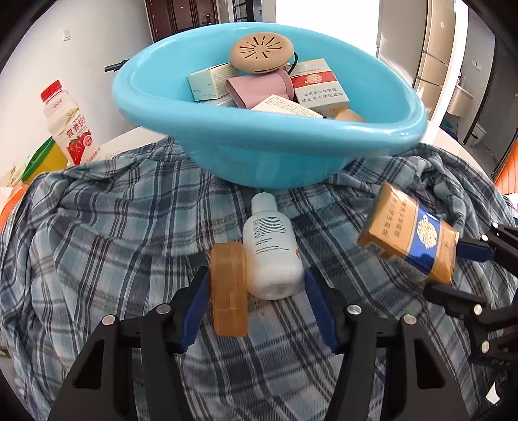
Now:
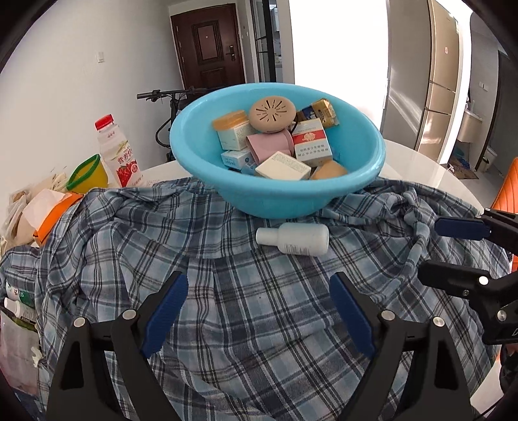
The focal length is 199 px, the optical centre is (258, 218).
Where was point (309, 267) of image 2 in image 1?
[330, 259]
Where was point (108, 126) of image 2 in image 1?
[55, 95]
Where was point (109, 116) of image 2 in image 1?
[57, 82]
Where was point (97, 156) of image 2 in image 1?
[52, 138]
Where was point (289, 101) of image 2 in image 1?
[284, 37]
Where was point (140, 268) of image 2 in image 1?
[88, 280]
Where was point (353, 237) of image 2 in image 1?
hidden
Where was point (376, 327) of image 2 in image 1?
on the gripper
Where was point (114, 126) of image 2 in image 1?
[62, 93]
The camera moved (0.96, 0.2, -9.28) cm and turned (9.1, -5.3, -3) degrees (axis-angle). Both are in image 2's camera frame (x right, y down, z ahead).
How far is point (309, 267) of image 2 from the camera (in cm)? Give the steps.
Match in image 1: (330, 259)
Lens distortion: small
Corrected for the turn = (330, 259) rotated by (-9.1, 5.3, 3) degrees = (353, 300)
Parallax in x = 353 - 309 = 44 px
Pixels from centre = 353 - 258 = 95 px
Depth = (focal length · move right - pixels from centre · move ahead) / parallax = (199 · 0.96 - 95 · (-9.28)) / 44 = (191.04 - (-881.6)) / 44 = 1072.64 / 44 = 24.4 cm
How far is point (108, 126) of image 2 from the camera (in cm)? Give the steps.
Match in image 1: (55, 95)
Lens distortion: too large to triangulate
Depth by eye ≈ 27.3 cm
